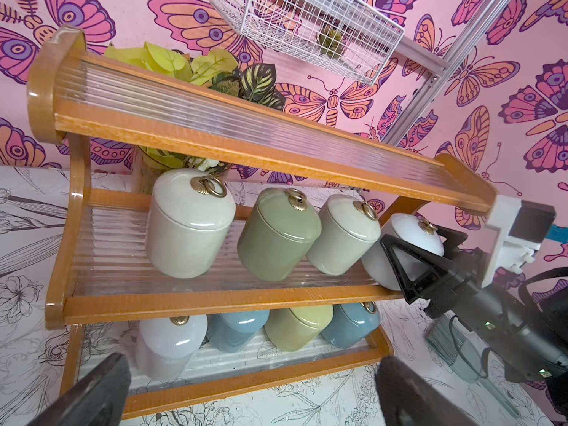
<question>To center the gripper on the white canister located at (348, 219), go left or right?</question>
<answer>It's right for the white canister located at (348, 219).</answer>
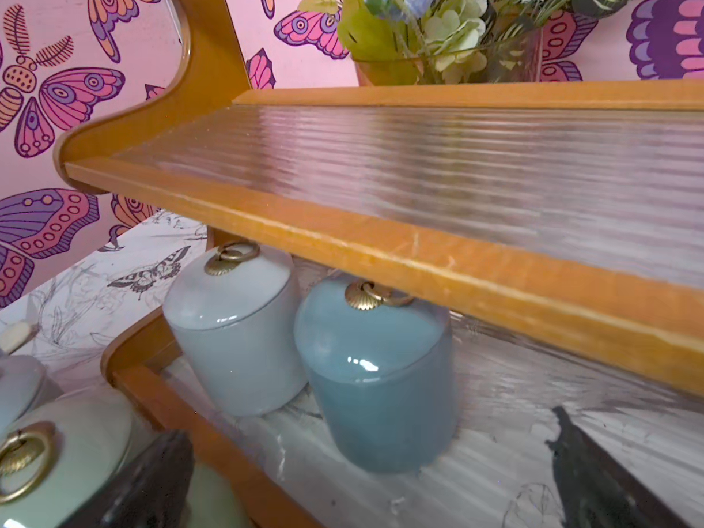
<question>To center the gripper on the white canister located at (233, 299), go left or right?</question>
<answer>It's left for the white canister located at (233, 299).</answer>
